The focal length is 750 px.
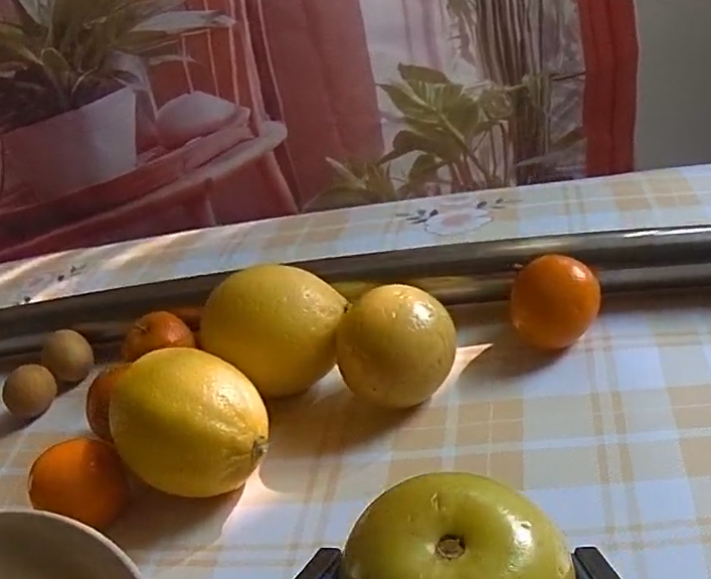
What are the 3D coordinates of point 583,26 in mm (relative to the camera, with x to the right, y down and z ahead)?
(275, -338, 877)

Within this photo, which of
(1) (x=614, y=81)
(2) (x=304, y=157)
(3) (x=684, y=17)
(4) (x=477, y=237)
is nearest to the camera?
(4) (x=477, y=237)

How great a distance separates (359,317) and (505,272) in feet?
0.263

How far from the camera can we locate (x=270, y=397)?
12.49 inches

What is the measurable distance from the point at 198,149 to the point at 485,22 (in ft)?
1.173

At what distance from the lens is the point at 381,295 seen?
282 millimetres

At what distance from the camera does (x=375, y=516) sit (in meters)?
0.125

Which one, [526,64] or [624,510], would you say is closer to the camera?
[624,510]

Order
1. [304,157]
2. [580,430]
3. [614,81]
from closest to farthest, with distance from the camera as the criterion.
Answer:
1. [580,430]
2. [304,157]
3. [614,81]

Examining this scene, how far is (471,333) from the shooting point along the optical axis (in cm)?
32.3

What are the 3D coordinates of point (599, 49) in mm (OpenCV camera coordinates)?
(302, -315, 898)

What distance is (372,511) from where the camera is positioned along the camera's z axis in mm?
126

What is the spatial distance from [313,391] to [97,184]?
504 mm

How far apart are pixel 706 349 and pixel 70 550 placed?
0.825 feet

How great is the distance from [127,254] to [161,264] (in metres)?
0.050

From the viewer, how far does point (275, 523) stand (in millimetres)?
254

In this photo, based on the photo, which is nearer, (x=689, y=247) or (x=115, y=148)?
(x=689, y=247)

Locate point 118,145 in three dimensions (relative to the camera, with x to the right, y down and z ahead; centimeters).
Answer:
(-23.9, -14.7, 72.2)

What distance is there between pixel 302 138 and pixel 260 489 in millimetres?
599

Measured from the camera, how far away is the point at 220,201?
2.603ft

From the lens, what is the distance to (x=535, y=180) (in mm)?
936

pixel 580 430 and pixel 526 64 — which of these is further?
pixel 526 64

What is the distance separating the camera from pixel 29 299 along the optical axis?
477 mm
